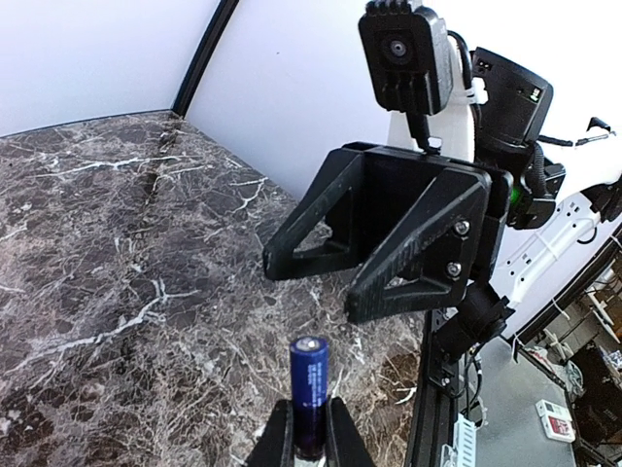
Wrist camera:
**Question:** What's the range from the camera to the spot at (55, 71)?
**Answer:** Approximately 39.7 cm.

**Question:** What's the range from the camera to the spot at (431, 165)?
**Answer:** Approximately 14.5 cm.

**Question:** What's the range from the camera to the spot at (426, 384)?
**Answer:** Approximately 43.5 cm.

